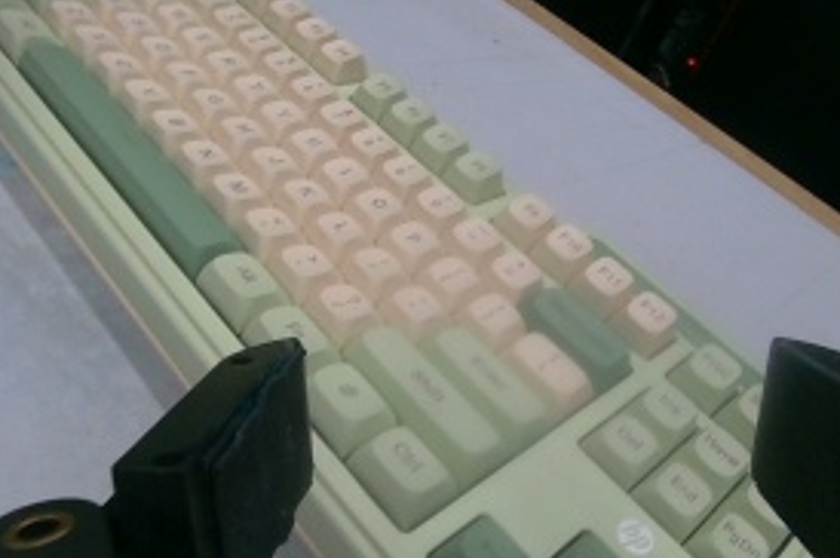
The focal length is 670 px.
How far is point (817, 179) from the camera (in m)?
1.611
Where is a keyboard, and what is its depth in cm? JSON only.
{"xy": [550, 541], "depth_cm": 16.3}
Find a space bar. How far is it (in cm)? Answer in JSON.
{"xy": [191, 231], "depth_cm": 18.8}
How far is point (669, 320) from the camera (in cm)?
21.6
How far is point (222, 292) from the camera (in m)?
0.179
